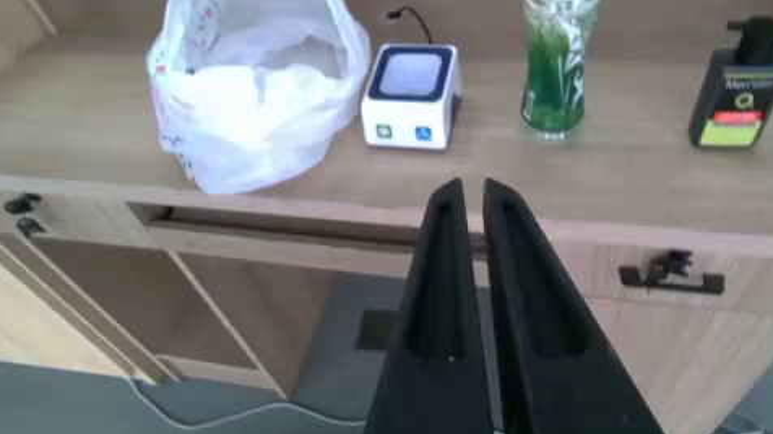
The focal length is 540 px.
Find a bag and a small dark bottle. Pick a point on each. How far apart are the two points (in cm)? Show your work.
Bag: at (260, 49), depth: about 75.8 cm
Small dark bottle: at (747, 72), depth: about 51.5 cm
Gap in the image plane: about 55.7 cm
Depth gap = 75.8 - 51.5 = 24.3 cm
Total distance = sqrt(gap in the image plane^2 + depth gap^2) = sqrt(55.7^2 + 24.3^2) = 60.8 cm
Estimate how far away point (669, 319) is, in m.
0.68
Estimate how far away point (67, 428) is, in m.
1.24
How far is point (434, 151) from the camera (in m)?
0.61
